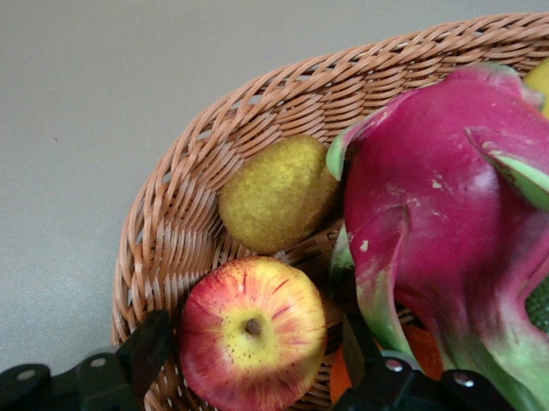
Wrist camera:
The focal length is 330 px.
Input: From the camera, how far is the basket at [163, 249]?
[A] 10.1 centimetres
[B] 15.7 centimetres
Output: [B] 15.7 centimetres
Input: Which one's further back, the apple at [251, 334] or point [358, 115]?
[A] point [358, 115]
[B] the apple at [251, 334]
Output: [A] point [358, 115]
Input: distance camera point [394, 199]
[A] 13.5 centimetres
[B] 8.1 centimetres
[C] 22.4 centimetres
[D] 37.3 centimetres
Output: [A] 13.5 centimetres
Input: Camera distance of point [377, 332]?
[A] 13.3 centimetres
[B] 6.8 centimetres
[C] 50.3 centimetres
[D] 25.8 centimetres
Output: [A] 13.3 centimetres
